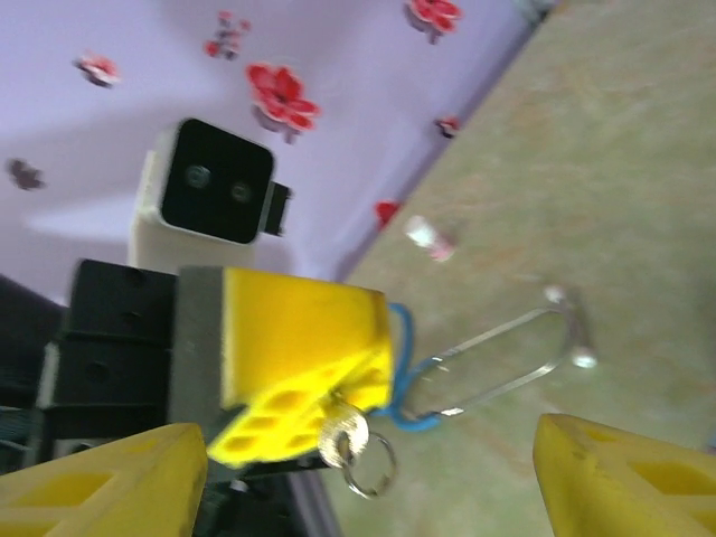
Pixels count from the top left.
I'm trying to tell which is farther from the camera, the key located at (344, 430) or the stethoscope located at (503, 358). The stethoscope
Using depth, how far is the key located at (344, 430) from the small white bottle located at (431, 237)? Around 15.0 in
Tell me which of the surface at (479, 134) and the small white bottle located at (431, 237) is more distant from the lens. The surface at (479, 134)
Estimate the camera's range to the surface at (592, 135). Around 16.5 in
